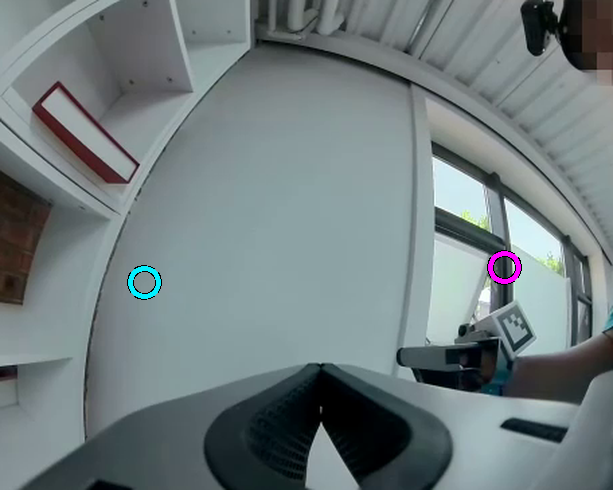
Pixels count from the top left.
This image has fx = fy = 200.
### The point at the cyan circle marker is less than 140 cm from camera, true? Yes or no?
Yes

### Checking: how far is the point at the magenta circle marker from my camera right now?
104.4 cm

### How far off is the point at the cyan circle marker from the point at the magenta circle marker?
197.4 cm

